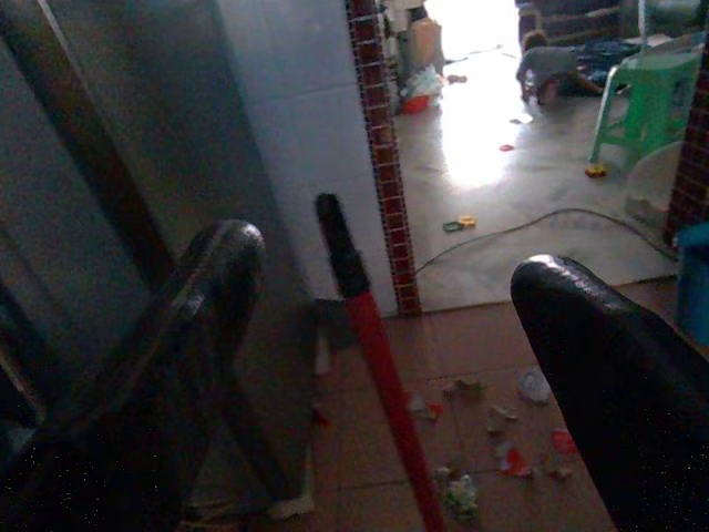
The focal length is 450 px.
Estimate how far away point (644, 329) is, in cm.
6.9
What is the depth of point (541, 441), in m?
1.002
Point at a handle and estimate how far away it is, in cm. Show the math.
Position in the image: (370, 354)
Endpoints: (367, 367), (392, 358)
Size in the image = √((392 - 367)² + (367 - 358)²) = 27 px
Physical size ≈ 2.0 cm
Distance = focal length × physical size / size in the image = 450 × 2.0 / 27 = 33.3 cm
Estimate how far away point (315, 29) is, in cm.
104.7
